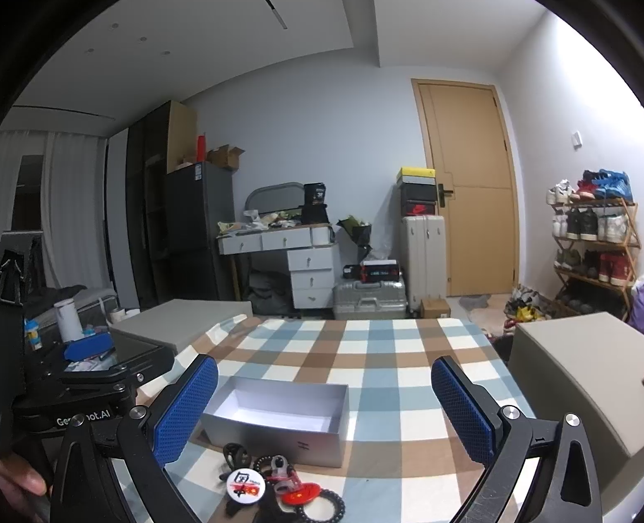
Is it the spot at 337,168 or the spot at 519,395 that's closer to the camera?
spot at 519,395
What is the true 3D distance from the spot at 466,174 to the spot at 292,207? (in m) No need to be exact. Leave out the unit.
1.6
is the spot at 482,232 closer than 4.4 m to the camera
yes
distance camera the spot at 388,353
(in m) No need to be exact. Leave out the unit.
0.5
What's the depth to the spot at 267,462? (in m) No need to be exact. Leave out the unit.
0.2
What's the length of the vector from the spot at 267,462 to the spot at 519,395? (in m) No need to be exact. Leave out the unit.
0.4
